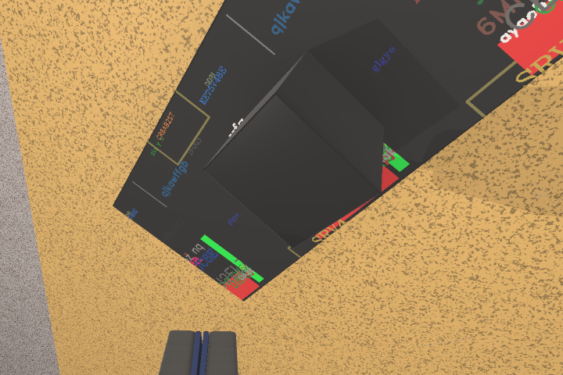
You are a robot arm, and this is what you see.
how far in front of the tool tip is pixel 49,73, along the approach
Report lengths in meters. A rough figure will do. approx. 0.14 m
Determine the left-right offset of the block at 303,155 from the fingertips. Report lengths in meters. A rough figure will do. 0.03 m to the right
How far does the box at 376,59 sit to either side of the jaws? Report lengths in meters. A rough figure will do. 0.06 m to the right
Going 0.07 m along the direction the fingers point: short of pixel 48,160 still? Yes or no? yes
